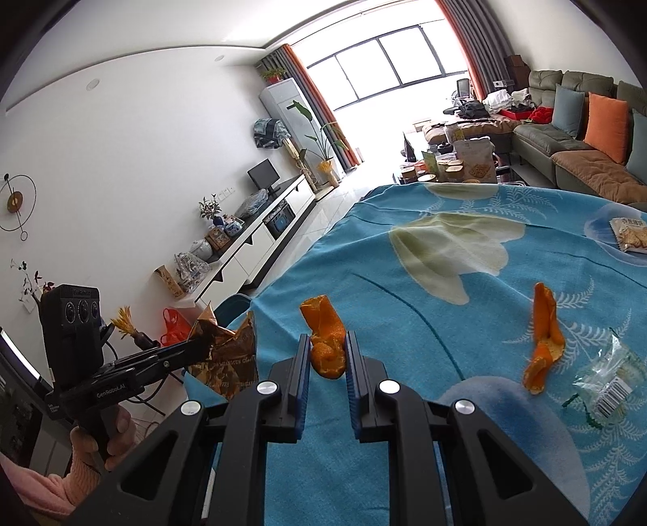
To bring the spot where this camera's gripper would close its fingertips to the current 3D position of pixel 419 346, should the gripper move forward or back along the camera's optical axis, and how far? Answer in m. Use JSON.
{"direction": "forward", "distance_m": 0.037}

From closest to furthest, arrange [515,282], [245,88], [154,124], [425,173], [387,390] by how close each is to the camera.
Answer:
1. [387,390]
2. [515,282]
3. [425,173]
4. [154,124]
5. [245,88]

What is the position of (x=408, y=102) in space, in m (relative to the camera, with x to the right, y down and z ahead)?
(1.467, -3.177, 3.418)

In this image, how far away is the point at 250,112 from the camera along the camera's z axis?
2.543 m

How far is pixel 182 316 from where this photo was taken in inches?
62.26

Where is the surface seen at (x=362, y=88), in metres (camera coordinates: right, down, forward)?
(0.674, -3.540, 3.533)

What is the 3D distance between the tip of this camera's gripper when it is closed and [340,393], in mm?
57

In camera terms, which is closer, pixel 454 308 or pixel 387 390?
pixel 387 390

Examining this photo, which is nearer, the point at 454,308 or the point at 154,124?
the point at 454,308

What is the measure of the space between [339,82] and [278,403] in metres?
5.041

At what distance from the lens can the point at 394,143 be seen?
3630 mm

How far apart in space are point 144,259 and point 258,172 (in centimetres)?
156.6

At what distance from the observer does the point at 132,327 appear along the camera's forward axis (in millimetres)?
1164

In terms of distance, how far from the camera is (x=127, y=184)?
1.360 metres

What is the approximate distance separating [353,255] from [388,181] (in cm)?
254.6

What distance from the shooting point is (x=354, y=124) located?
3981 mm

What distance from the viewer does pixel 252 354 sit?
184 mm

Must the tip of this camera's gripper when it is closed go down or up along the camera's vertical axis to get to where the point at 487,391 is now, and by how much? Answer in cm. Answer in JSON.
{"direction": "down", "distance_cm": 3.1}

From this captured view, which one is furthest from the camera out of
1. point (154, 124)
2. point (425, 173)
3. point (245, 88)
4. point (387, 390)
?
point (245, 88)

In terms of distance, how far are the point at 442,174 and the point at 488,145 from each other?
249 mm

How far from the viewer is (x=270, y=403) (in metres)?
0.075

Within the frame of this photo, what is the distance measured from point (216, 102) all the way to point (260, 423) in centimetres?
313.4

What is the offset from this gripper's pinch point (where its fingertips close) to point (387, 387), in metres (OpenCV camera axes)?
(0.020, 0.000, -0.051)

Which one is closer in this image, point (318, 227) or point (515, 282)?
point (515, 282)

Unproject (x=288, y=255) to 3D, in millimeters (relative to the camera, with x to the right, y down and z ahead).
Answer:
(-325, -216, 2167)

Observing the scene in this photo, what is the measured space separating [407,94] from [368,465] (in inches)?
193.18

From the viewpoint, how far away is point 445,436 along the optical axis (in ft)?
0.210
